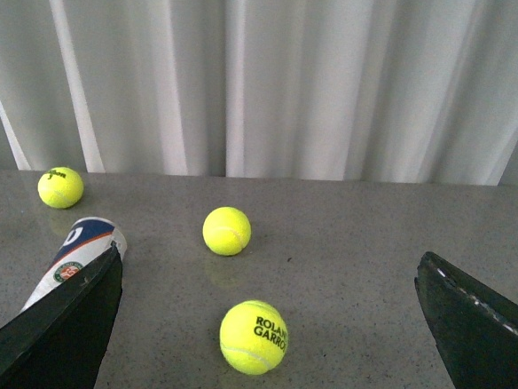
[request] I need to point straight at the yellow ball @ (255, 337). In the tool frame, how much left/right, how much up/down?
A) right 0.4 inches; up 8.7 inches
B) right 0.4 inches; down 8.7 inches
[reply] B
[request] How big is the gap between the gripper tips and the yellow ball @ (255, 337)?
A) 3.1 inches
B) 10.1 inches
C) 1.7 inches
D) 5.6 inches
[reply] B
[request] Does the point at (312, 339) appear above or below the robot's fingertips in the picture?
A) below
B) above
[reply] A
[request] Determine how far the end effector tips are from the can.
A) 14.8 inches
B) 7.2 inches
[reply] A
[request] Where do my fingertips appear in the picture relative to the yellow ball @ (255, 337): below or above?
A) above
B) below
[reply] A
